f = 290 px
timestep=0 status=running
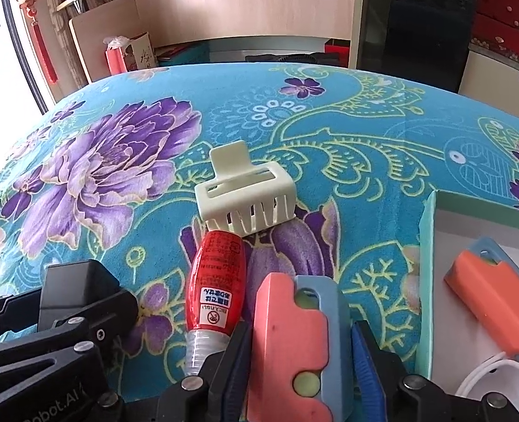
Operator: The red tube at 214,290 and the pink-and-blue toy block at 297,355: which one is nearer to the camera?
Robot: The pink-and-blue toy block is nearer.
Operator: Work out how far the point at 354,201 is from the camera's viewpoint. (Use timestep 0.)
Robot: The camera is 6.7 in from the point at 354,201.
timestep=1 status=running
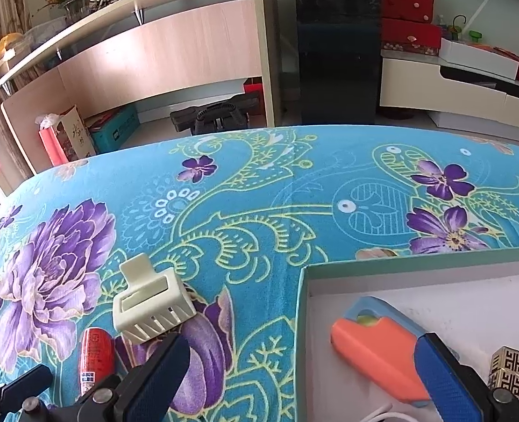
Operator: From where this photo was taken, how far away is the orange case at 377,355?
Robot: Roughly 4.7 in from the viewpoint.
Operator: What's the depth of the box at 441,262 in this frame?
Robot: The depth is 5.9 in.
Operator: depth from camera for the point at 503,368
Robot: I'd say 3.8 in.
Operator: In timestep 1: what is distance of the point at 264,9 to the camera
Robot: The depth is 27.1 in.
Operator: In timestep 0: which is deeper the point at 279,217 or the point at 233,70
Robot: Farther: the point at 233,70
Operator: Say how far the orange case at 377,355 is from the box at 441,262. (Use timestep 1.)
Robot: About 3.0 in apart.
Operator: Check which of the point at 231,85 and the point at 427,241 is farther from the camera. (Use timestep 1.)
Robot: The point at 231,85, I'd say.
